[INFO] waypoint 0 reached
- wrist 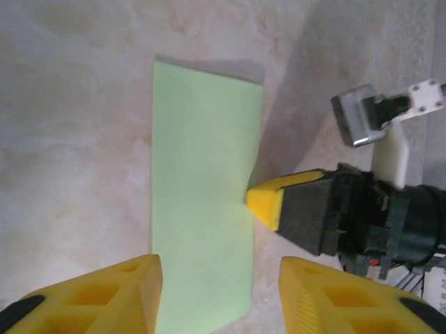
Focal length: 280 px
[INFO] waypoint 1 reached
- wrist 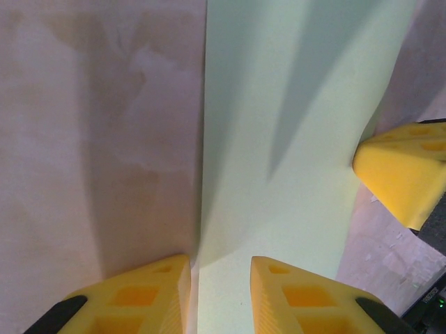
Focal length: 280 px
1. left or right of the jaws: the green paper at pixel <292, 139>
The answer is right.
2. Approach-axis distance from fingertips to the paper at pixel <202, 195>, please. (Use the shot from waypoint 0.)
About 10.5 cm.
